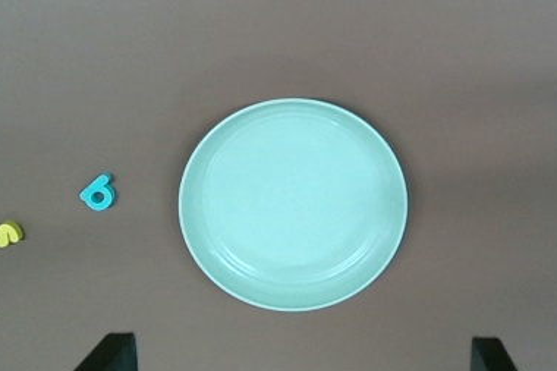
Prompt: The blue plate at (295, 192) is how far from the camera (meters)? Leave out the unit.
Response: 0.510

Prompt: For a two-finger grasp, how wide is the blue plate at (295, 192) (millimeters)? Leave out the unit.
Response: 198

